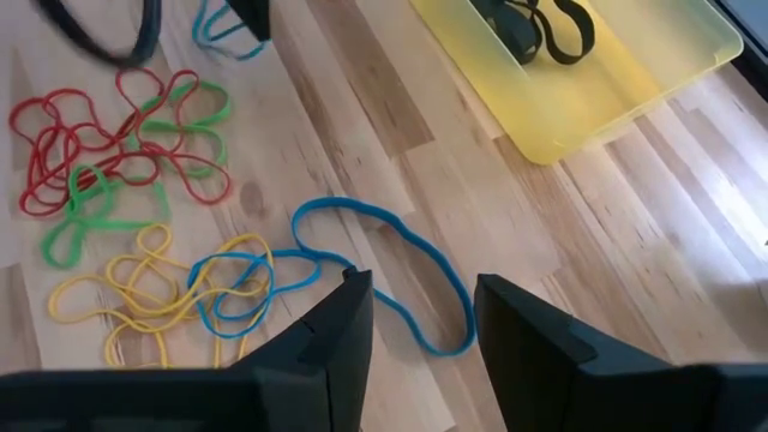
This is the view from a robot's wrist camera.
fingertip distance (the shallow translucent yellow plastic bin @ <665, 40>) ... 391 mm
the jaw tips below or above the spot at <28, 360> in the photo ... above
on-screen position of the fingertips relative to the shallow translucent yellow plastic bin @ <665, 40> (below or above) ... below
